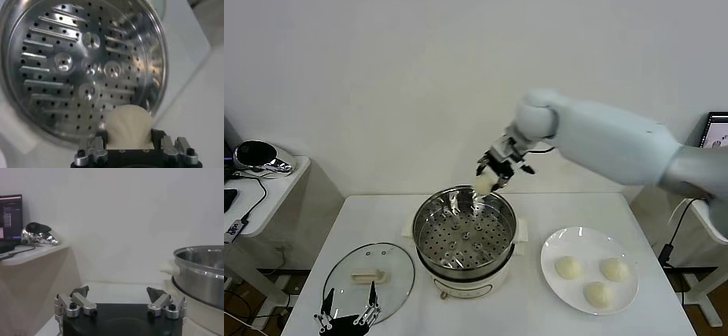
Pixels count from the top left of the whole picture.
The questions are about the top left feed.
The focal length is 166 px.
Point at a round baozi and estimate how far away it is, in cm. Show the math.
Position in the image: (129, 126)
Opposite edges: (106, 127), (151, 127)
Apparent size = 151 - 106 = 45 px
Physical size ≈ 6.2 cm
Depth = focal length × physical size / apparent size = 166 × 6.2 / 45 = 22.9 cm
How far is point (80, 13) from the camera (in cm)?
33.2
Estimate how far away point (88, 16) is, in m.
0.341
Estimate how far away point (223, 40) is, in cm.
75.1
